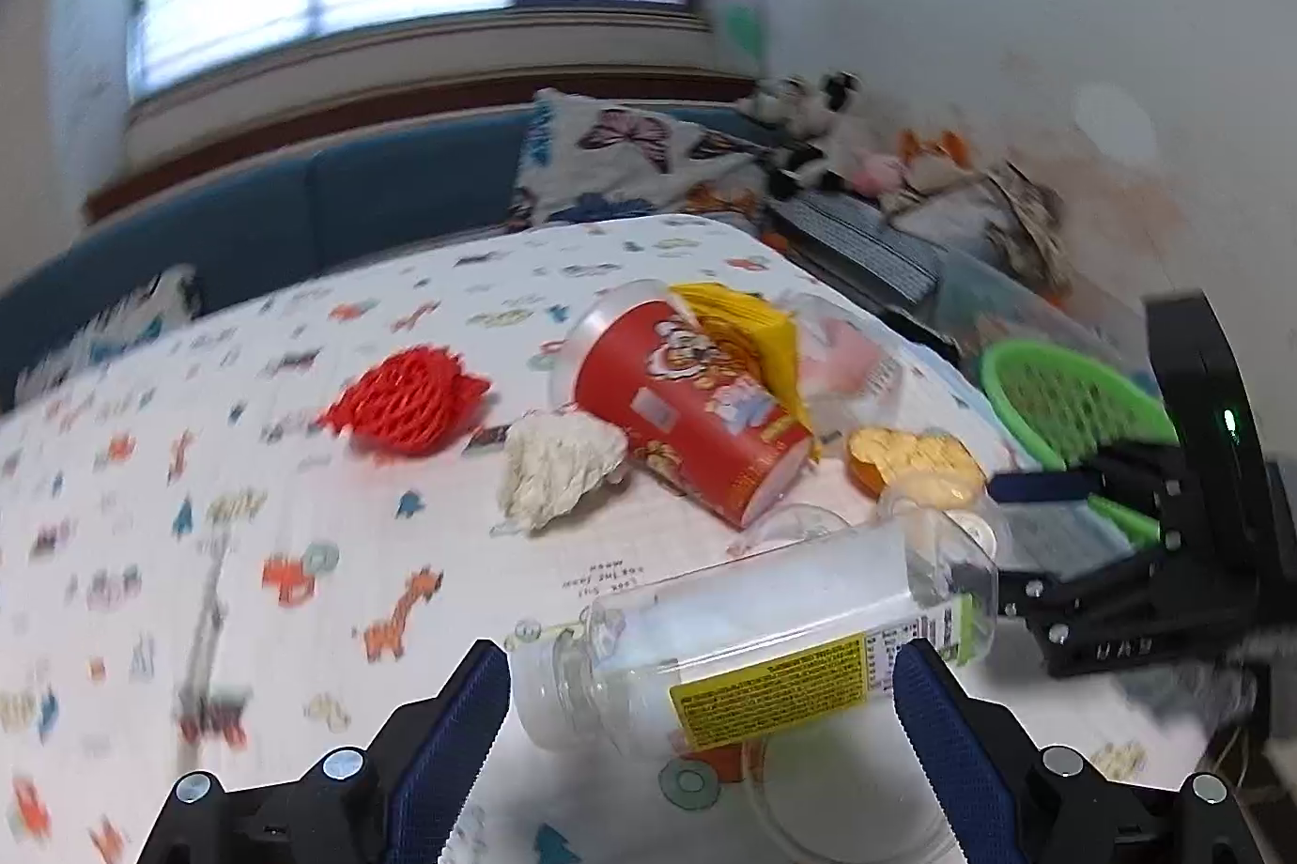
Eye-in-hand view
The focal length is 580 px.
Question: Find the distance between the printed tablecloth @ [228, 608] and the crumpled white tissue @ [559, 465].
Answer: 7.3 in

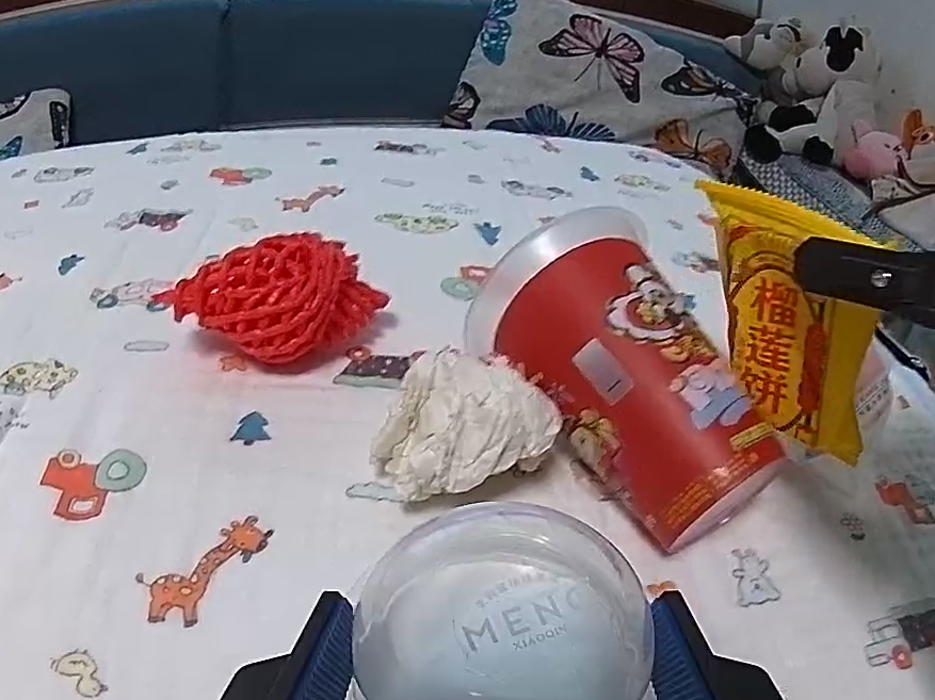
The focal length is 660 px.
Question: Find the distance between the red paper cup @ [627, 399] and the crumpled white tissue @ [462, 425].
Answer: 2.2 in

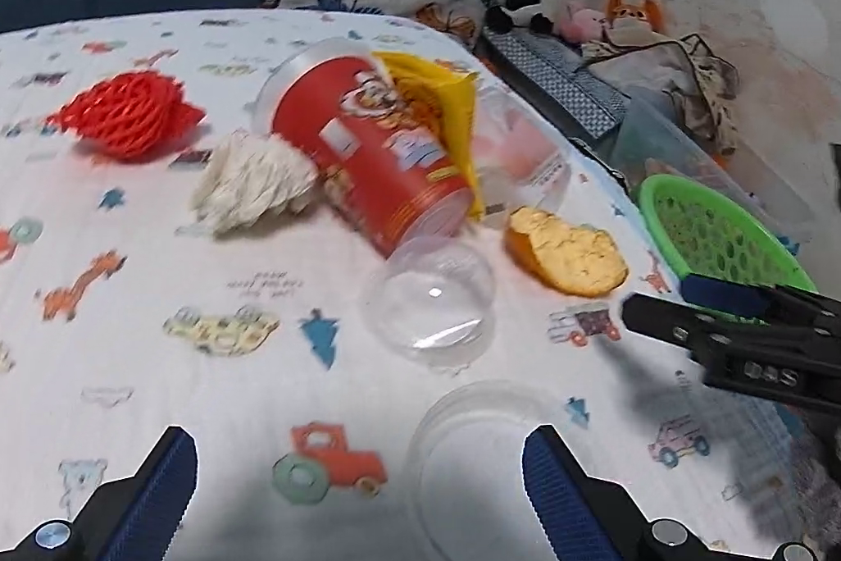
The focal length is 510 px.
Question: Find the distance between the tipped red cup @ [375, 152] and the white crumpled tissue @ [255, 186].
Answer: 2.4 in

